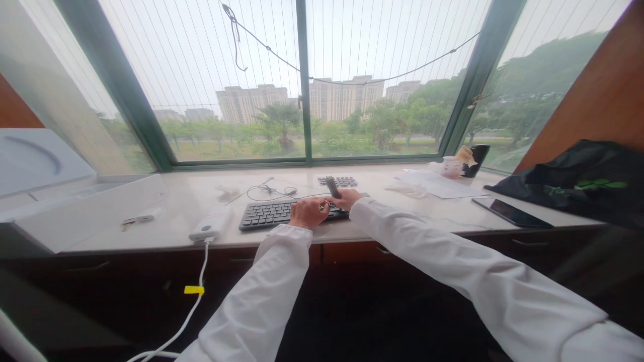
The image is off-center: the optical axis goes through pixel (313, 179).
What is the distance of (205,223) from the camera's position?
0.409 m

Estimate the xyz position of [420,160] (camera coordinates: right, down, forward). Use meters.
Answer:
(0.771, -0.186, 1.120)

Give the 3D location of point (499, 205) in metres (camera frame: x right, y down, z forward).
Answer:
(0.590, 0.107, 0.493)

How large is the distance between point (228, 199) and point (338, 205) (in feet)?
1.448

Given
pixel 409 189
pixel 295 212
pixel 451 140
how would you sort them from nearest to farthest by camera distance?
pixel 295 212
pixel 409 189
pixel 451 140

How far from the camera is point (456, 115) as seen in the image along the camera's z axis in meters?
0.944

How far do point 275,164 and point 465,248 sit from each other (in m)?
1.063

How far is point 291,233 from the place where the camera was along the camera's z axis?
0.335 meters

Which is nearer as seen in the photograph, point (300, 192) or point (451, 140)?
point (300, 192)

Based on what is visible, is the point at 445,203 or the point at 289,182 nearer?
the point at 445,203

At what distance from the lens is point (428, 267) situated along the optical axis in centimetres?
26.6

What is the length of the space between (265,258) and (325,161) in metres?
0.884

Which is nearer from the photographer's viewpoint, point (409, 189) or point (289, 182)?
point (409, 189)

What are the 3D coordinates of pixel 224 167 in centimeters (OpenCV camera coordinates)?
(-64.9, -12.1, 113.2)

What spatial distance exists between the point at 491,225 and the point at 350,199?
379 mm

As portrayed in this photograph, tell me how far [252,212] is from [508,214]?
745 millimetres

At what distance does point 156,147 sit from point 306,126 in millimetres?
928

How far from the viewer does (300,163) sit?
1.086m

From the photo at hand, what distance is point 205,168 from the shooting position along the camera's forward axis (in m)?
1.095

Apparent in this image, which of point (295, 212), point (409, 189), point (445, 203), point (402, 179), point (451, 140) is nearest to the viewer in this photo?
point (295, 212)

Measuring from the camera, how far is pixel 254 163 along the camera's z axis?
3.791 feet

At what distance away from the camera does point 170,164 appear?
3.421 ft

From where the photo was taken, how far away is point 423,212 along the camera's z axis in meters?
0.465
